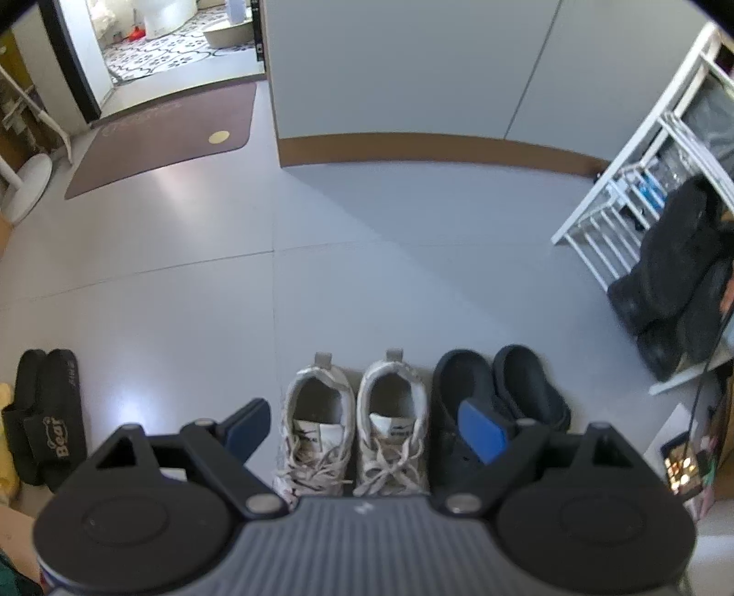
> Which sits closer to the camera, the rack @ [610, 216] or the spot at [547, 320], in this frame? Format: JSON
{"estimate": "spot at [547, 320]"}
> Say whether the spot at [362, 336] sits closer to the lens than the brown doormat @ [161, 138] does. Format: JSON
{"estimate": true}
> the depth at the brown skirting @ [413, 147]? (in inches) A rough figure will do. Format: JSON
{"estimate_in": 26}
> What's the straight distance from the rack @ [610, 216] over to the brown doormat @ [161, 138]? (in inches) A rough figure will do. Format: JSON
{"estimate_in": 49}
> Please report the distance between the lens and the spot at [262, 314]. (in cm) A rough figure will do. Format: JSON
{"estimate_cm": 54}
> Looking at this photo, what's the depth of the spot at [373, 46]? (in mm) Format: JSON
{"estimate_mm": 422}
